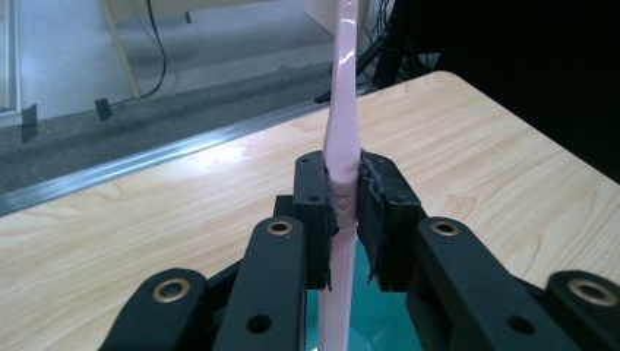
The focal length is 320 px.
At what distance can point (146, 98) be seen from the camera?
52.73 inches

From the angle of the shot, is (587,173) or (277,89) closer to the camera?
(587,173)

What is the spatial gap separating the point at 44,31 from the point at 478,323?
83.36 inches

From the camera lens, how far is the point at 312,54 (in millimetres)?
1718

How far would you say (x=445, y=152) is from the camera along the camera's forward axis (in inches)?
14.34

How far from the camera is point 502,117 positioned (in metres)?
0.422

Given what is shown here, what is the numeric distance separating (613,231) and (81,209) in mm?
503

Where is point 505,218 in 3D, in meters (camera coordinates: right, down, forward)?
(0.195, 0.043, 0.311)

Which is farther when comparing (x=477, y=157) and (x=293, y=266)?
(x=477, y=157)

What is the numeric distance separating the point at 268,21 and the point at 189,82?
0.768 meters

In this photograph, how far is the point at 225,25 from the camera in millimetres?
1827

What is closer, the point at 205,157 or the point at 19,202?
the point at 205,157

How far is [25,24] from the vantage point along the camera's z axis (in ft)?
5.094

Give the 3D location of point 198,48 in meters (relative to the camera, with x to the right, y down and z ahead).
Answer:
(-0.571, -0.652, 1.630)

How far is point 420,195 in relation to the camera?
31.9cm

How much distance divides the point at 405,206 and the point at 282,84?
1.512m

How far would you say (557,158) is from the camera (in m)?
0.379
